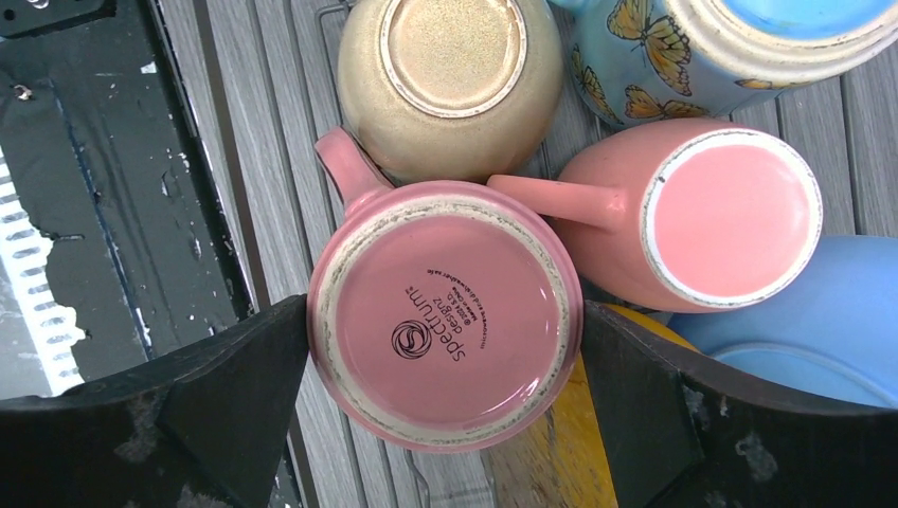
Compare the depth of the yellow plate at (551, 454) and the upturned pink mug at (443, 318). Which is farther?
yellow plate
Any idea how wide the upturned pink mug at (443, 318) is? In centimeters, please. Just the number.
8.2
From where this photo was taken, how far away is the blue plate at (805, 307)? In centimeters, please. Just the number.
16.4
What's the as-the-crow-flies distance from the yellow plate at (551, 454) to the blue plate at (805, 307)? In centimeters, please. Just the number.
11.6
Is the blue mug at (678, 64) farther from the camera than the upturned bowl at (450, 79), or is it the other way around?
upturned bowl
